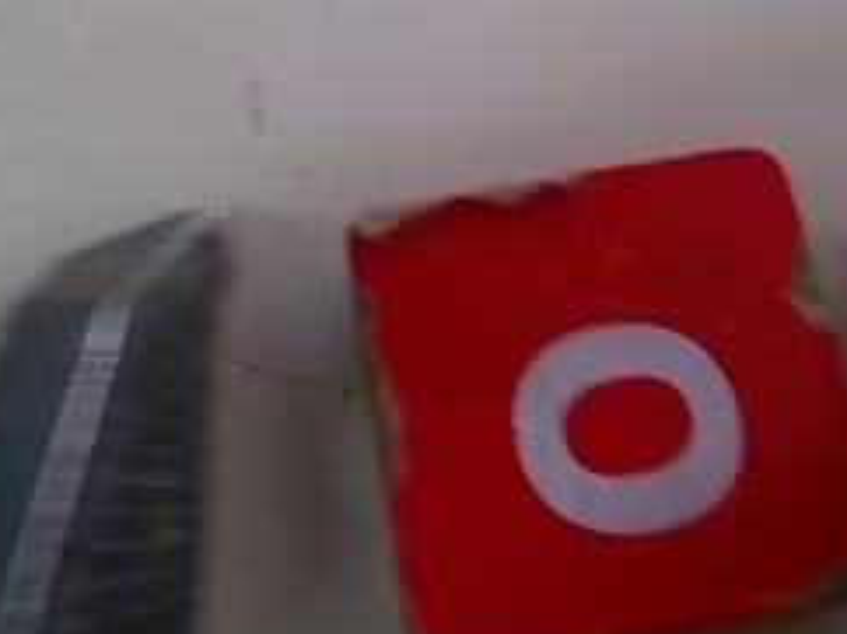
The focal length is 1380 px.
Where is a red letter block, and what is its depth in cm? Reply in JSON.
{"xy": [631, 460], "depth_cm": 9.2}
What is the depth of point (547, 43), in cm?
11.5
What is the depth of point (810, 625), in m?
0.10
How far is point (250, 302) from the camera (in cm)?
10.6
